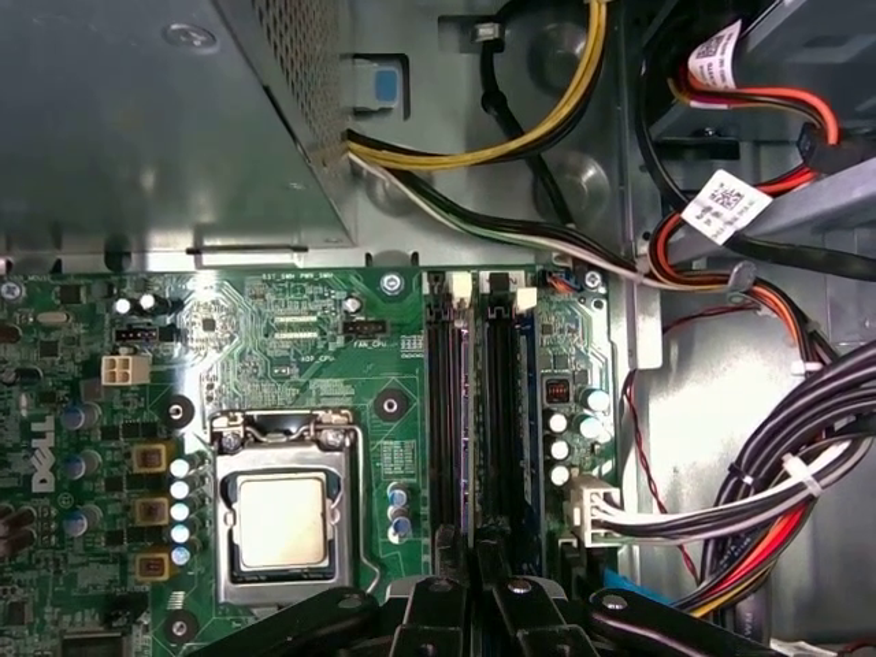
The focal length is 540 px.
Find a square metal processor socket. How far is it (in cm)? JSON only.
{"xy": [281, 533], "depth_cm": 18.5}
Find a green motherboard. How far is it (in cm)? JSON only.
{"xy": [132, 372], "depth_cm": 17.8}
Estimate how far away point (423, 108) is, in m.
0.209
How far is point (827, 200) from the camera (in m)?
0.109
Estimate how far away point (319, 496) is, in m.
0.185
